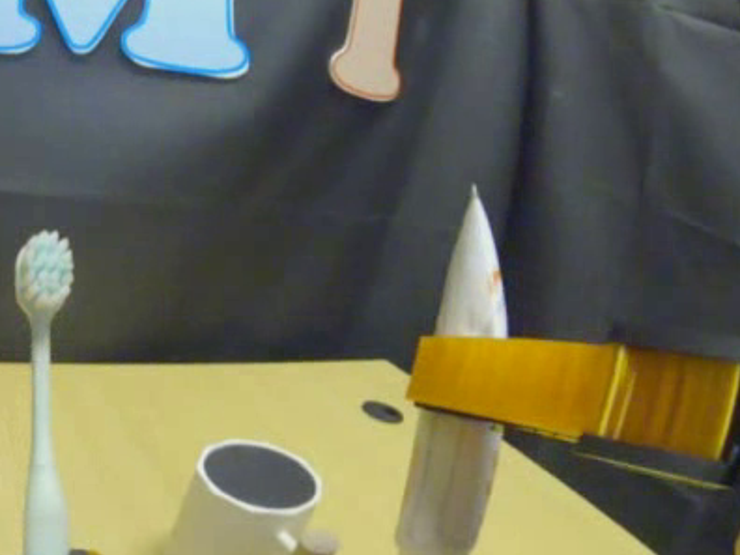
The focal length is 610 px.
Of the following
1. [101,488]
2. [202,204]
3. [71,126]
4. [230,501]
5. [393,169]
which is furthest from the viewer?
[393,169]

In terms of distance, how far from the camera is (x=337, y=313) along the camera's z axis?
1017mm

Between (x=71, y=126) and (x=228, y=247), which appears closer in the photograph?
(x=71, y=126)

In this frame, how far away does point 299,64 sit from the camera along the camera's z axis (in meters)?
0.870

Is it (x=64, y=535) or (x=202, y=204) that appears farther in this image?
(x=202, y=204)

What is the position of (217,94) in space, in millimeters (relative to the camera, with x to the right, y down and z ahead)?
(-193, -294, 799)

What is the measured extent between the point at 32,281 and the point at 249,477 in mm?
317

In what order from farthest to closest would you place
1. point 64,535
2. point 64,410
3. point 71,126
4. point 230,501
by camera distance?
point 71,126
point 64,410
point 230,501
point 64,535

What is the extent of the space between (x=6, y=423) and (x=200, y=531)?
0.897ft

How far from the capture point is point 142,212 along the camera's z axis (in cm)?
76.6

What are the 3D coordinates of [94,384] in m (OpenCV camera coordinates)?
(-0.313, 0.142, 0.625)

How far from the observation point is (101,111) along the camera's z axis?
2.283ft

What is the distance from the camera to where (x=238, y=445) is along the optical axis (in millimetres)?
422

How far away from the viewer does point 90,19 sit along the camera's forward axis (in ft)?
2.137

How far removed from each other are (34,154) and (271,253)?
0.390 meters

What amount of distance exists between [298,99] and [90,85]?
0.318m

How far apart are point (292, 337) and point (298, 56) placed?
49.8 centimetres

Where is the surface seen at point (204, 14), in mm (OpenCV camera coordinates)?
(-187, -418, 752)

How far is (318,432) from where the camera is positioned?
2.292 ft

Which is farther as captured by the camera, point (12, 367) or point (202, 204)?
point (202, 204)

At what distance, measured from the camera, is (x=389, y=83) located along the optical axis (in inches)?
38.13

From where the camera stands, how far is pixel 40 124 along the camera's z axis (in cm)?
64.6

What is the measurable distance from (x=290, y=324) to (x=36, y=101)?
54.5 cm
